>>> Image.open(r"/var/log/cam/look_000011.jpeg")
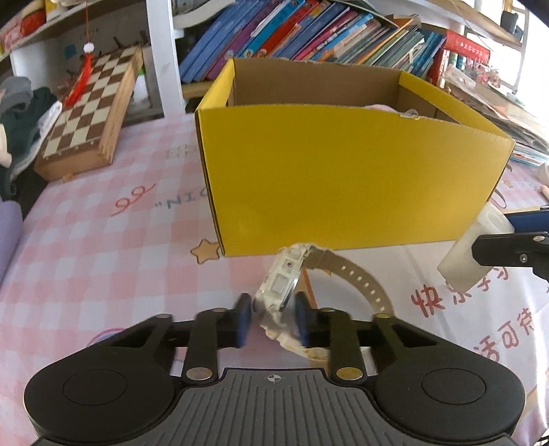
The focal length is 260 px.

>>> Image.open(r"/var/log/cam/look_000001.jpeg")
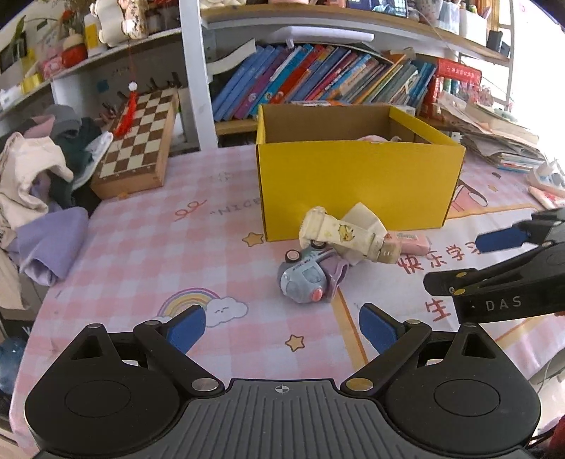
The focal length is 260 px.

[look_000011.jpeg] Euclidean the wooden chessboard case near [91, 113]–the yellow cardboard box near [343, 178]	381 millimeters
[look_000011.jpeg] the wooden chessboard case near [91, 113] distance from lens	283 millimeters
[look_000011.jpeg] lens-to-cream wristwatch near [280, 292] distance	126 millimeters
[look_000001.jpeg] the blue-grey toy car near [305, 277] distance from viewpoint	217 millimeters
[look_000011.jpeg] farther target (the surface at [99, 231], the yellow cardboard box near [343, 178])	the surface at [99, 231]
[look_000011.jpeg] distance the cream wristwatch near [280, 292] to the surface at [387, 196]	99 millimeters
